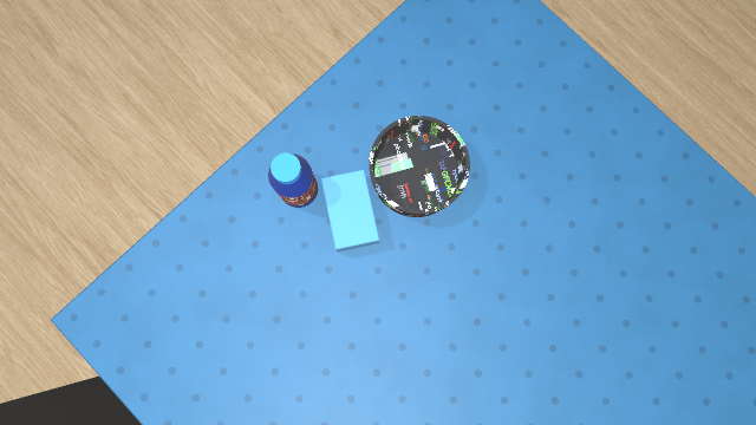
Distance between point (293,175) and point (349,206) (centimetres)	9
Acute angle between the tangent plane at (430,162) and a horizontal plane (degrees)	0
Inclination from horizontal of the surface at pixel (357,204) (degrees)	0
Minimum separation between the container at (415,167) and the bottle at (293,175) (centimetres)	6
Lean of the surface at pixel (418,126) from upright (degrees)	6
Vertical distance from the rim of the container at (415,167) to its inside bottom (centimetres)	4
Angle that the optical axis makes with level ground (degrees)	81
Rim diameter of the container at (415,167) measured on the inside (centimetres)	11
